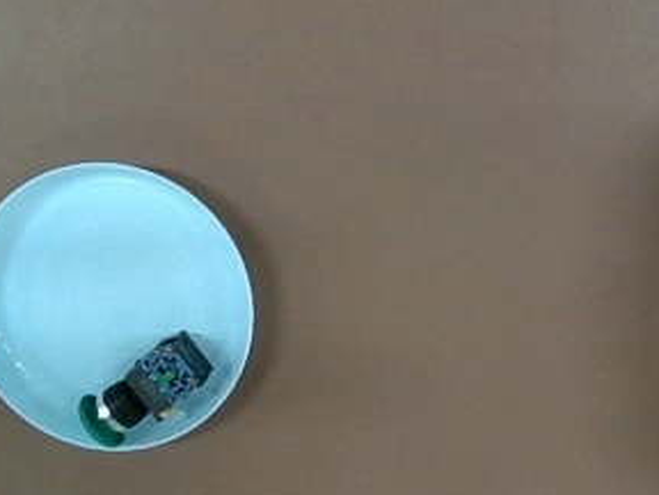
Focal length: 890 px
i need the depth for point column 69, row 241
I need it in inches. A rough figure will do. 23 inches
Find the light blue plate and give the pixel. column 56, row 294
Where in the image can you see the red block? Can't see any red block
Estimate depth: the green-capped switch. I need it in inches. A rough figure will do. 22 inches
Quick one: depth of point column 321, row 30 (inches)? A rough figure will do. 21 inches
